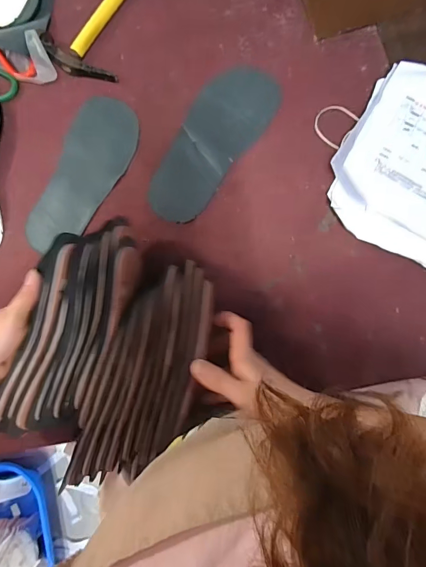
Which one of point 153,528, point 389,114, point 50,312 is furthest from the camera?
point 389,114

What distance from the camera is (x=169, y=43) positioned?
1.639 ft

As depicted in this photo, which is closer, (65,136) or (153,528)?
(153,528)

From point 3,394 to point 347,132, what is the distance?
0.529 meters

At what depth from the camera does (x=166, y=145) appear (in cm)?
48.2

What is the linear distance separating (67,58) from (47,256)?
1.009ft

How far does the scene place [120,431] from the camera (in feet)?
1.331

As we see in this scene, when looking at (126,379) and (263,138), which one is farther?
(263,138)

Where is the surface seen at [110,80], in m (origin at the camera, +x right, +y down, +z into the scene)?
(-0.150, -0.297, 0.493)

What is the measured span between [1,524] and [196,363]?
3.857 ft

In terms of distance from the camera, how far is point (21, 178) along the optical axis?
490 mm

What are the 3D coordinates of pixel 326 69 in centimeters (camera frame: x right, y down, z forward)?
(15.2, -29.2, 48.9)

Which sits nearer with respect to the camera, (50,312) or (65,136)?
(50,312)

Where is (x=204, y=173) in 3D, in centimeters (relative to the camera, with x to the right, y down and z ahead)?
(-1.3, -15.2, 48.2)

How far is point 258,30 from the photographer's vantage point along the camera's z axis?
0.492 metres

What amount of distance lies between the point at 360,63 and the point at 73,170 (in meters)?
0.417

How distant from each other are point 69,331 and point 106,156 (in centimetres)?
25.4

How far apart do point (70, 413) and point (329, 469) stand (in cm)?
30.4

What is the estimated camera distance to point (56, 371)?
0.400 m

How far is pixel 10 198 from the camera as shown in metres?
0.489

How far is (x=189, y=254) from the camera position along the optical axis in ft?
1.575

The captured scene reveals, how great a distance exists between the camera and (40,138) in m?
0.491

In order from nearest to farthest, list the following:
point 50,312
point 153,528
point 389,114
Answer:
1. point 153,528
2. point 50,312
3. point 389,114
